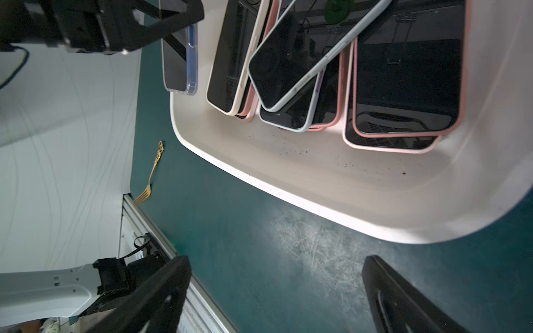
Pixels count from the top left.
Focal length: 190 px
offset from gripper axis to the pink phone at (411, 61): right 4.4 inches, up 3.5 inches
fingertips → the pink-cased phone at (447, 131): 6.1 inches
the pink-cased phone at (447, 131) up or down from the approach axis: up
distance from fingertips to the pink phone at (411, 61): 6.9 inches
